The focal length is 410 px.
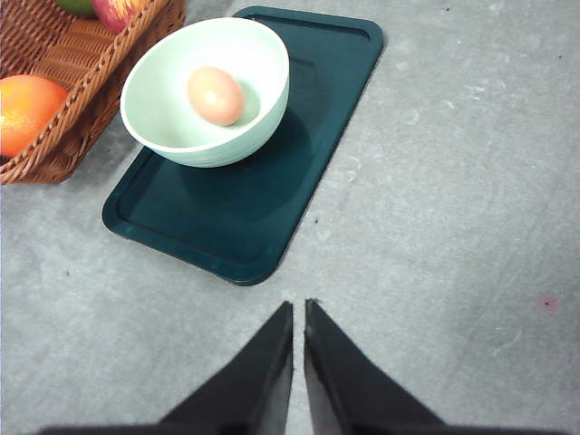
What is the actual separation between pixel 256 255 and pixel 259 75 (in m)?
0.149

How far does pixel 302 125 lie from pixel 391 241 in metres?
0.127

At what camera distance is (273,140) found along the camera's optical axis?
347mm

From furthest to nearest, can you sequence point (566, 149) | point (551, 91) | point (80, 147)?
1. point (80, 147)
2. point (551, 91)
3. point (566, 149)

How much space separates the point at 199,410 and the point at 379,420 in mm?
30

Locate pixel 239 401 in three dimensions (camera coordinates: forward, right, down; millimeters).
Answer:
(73, -10, 33)

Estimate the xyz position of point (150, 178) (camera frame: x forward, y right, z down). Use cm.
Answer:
(35.4, -12.7, -3.2)

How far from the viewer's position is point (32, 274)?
1.109ft

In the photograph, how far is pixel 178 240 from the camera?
1.052ft

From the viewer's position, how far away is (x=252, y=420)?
0.067m

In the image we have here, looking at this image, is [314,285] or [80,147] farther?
[80,147]

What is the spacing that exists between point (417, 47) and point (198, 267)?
267mm

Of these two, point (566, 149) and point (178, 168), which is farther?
point (178, 168)

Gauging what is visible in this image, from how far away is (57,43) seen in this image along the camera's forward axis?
45.5 cm

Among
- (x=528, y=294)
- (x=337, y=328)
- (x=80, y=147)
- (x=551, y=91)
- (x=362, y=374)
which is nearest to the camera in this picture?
(x=362, y=374)

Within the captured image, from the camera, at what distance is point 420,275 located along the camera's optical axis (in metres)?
0.276

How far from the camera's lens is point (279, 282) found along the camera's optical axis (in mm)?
294

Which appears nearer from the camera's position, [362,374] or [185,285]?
[362,374]

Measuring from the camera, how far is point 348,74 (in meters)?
0.361

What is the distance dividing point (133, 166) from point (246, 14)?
0.197 meters

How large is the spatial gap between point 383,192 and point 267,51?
0.462 ft

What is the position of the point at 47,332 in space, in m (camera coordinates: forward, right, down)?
(0.312, -0.189, 0.088)

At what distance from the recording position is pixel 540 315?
25.1cm
